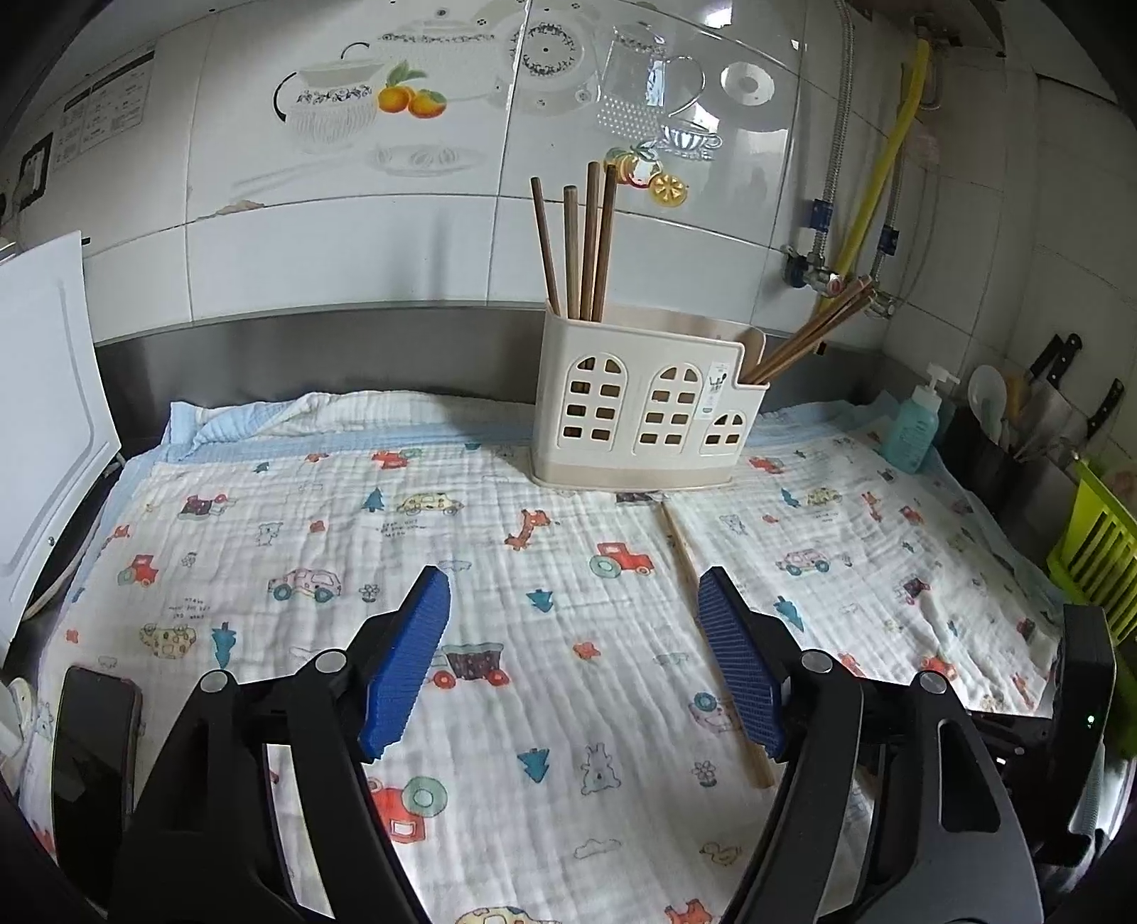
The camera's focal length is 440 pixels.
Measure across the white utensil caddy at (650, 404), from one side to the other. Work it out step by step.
Real span ≈ 15.4 cm
Edges: (642, 490), (660, 310)
Span in pixels = sqrt((660 - 642)^2 + (490 - 310)^2) = 181 px
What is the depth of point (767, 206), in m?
0.426
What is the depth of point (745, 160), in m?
0.387
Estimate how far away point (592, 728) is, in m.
0.195
